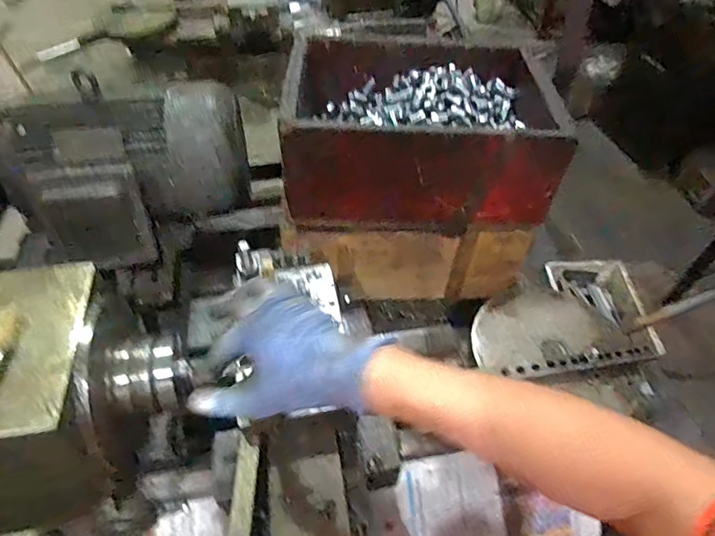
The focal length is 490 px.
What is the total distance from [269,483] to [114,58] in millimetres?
1248

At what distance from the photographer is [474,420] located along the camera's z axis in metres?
0.327

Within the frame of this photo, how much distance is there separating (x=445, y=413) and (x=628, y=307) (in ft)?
1.908

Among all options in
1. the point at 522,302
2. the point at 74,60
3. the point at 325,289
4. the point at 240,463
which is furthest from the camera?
the point at 74,60

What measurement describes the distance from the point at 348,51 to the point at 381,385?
0.551 m

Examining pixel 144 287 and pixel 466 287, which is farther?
pixel 466 287

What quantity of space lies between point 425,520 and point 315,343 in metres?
0.346

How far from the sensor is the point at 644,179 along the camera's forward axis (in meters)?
2.430

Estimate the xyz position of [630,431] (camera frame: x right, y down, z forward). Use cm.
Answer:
(17.5, 10.4, 31.1)

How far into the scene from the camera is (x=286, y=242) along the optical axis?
2.211 feet

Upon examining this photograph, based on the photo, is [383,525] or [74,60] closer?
[383,525]

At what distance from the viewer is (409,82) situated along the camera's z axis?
0.704 m

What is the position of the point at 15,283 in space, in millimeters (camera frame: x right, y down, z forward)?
(-301, 13, 431)

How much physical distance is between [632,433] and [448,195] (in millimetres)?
367

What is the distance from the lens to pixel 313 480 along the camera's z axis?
45.4cm

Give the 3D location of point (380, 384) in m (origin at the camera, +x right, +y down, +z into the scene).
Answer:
(0.016, 0.080, 0.338)

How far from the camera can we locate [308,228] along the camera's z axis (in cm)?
65.8

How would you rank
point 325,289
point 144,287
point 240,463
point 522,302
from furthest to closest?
point 144,287, point 522,302, point 325,289, point 240,463

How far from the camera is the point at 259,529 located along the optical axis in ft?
1.455

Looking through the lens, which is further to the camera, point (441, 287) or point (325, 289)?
point (441, 287)

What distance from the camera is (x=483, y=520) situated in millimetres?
581

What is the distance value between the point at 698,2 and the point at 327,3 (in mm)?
1460

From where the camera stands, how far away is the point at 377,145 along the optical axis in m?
0.569
